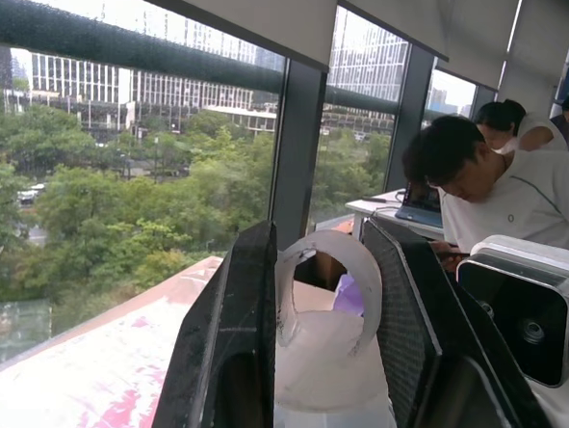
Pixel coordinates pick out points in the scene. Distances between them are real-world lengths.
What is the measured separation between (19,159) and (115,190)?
8.96 inches

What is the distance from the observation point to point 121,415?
0.372 m

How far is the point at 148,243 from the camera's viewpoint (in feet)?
3.575

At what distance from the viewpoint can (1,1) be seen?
662 mm

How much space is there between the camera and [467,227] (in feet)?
3.507

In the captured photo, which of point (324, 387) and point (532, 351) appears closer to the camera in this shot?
point (324, 387)

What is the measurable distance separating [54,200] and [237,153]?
596 millimetres

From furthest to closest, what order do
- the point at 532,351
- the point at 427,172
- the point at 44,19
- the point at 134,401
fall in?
the point at 427,172
the point at 44,19
the point at 134,401
the point at 532,351

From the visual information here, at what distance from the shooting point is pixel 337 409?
3.57 inches

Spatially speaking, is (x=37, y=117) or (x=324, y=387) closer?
(x=324, y=387)

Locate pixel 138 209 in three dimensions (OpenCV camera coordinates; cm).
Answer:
(-39.2, -1.1, 103.6)

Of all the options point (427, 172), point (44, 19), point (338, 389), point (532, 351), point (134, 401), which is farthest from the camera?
point (427, 172)

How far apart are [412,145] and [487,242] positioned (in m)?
0.897

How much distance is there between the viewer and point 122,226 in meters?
1.008

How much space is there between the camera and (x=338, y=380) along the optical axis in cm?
9.1

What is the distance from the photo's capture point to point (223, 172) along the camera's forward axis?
50.11 inches

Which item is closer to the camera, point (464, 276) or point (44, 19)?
point (464, 276)

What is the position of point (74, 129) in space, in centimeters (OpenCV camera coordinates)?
(-46.3, -18.6, 84.8)

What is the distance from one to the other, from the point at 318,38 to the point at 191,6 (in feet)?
1.696

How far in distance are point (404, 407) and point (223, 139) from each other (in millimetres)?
1216

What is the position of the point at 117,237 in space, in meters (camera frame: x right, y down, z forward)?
(-0.433, 0.062, 1.006)

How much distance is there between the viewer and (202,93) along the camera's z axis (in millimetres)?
1119

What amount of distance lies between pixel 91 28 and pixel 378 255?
3.065ft
